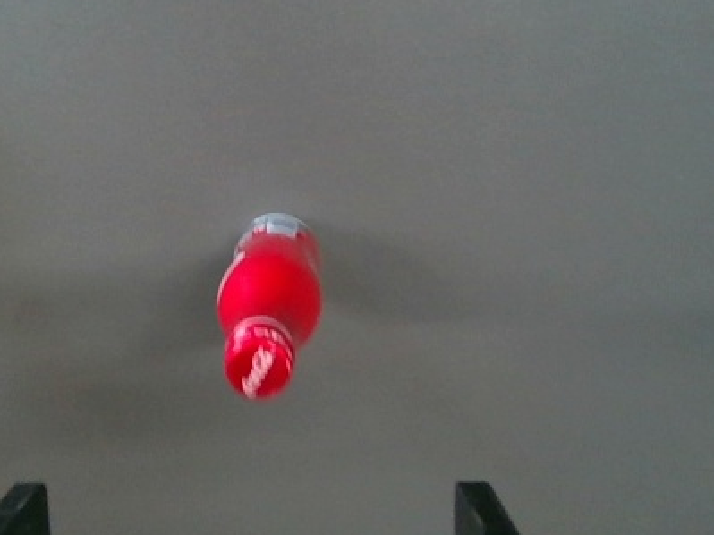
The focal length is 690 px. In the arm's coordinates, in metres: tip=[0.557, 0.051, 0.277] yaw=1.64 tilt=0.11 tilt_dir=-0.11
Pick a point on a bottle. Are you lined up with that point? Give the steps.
Bottle: pixel (269, 301)
Where the gripper would land: (269, 320)
Gap right in the image ≈ -0.001 m
Gap up in the image ≈ 0.002 m
Image right, in the arm's axes = (cos(yaw), sin(yaw)) = (cos(1.64), sin(1.64)) = (-0.069, 0.998)
Image up, in the arm's axes = (-sin(yaw), cos(yaw)) = (-0.998, -0.069)
Move = gap right · image right + gap up · image up = -0.001 · (-0.069, 0.998) + 0.002 · (-0.998, -0.069) = (-0.002, -0.001) m
New position = tip + move = (0.557, 0.051) + (-0.002, -0.001) = (0.555, 0.050) m
Distance to move = √((-0.002)² + (-0.001)²) = 0.002 m
Lined up (within 0.02 m)? 0.002 < 0.02, so yes
